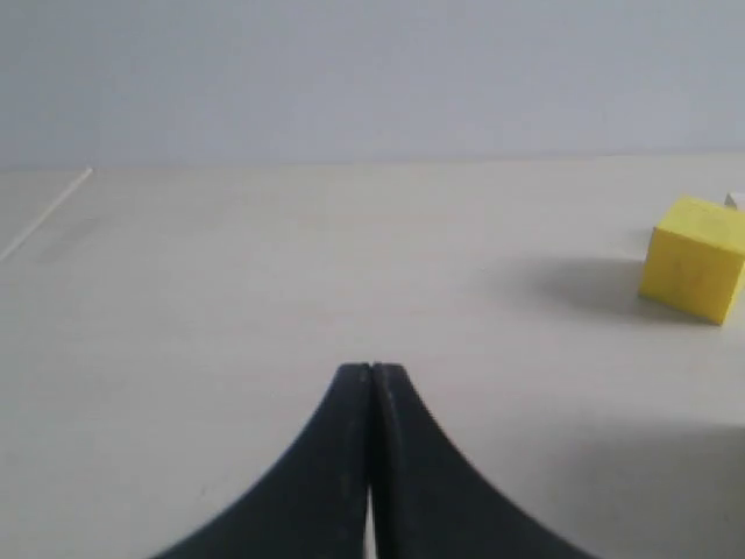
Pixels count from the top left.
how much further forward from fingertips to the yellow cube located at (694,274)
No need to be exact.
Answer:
approx. 28 cm
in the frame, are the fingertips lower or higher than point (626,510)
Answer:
higher
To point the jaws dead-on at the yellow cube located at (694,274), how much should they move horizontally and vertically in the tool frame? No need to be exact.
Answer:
right by 23 cm, then down by 8 cm
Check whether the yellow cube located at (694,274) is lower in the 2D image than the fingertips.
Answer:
no
